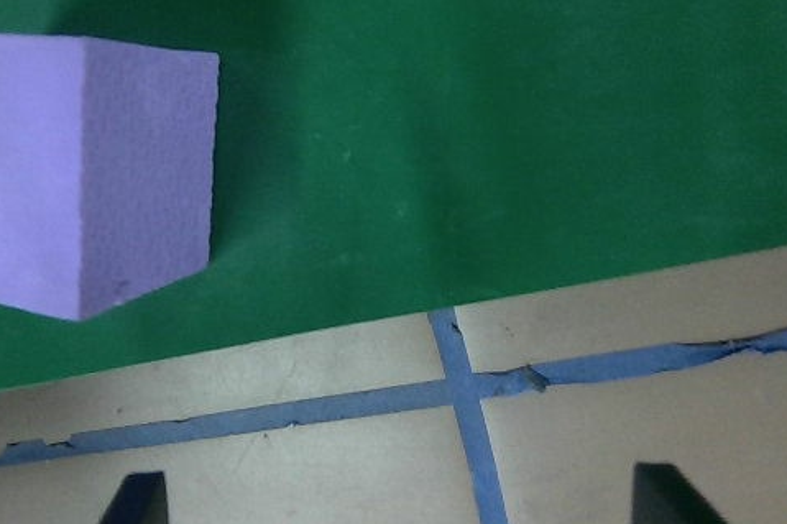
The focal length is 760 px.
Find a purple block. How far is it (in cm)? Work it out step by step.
Location: (41, 163)
Endpoints: (28, 310), (44, 36)
Apparent size = √((44 − 28)² + (310 − 36)²) = 274 px
Physical size ≈ 6.0 cm
Depth = focal length × physical size / apparent size = 760 × 6.0 / 274 = 16.6 cm
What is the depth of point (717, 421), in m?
0.26
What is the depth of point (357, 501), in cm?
30.3
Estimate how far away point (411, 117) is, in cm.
20.2
